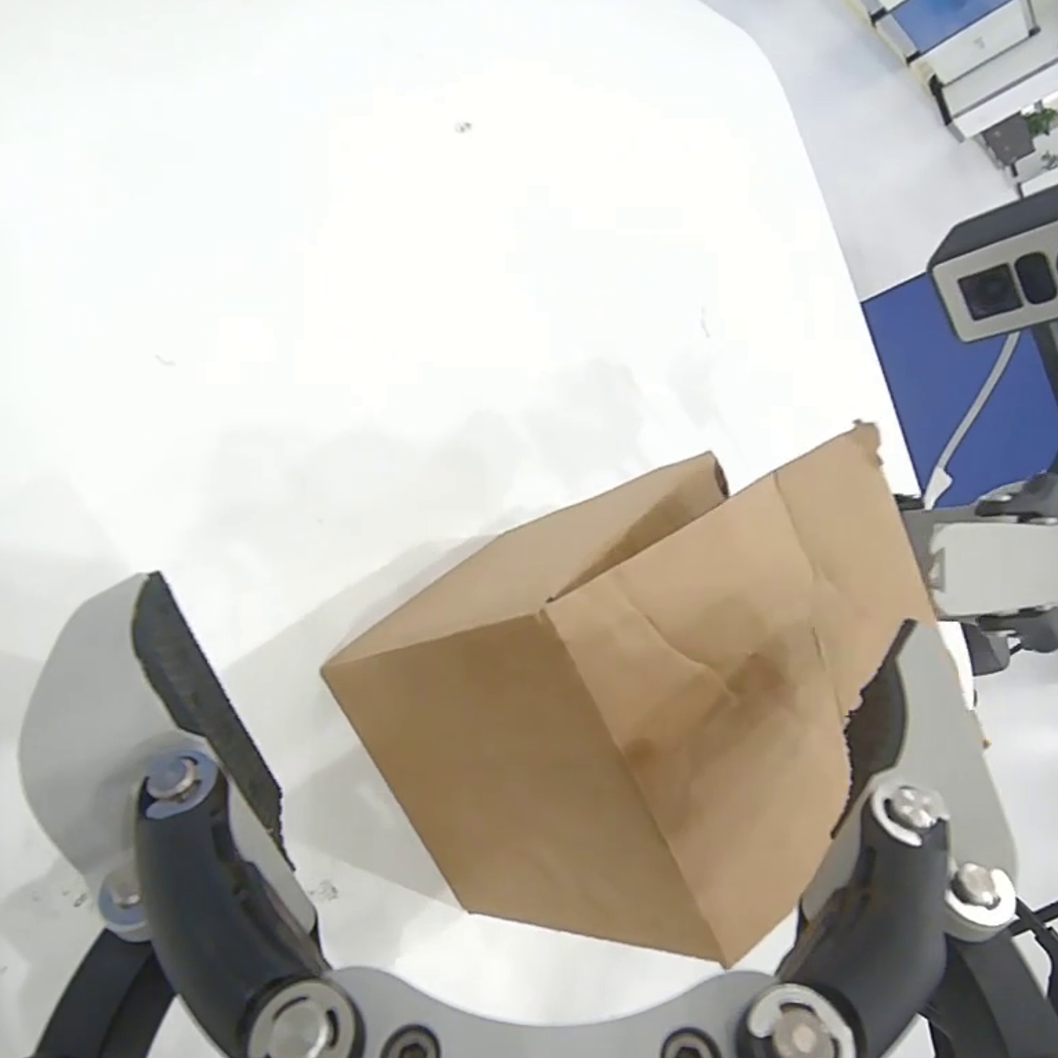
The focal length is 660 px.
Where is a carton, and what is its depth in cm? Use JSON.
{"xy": [586, 738], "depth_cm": 11.6}
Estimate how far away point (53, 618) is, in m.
0.129
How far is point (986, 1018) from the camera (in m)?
0.069
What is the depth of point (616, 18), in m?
0.349
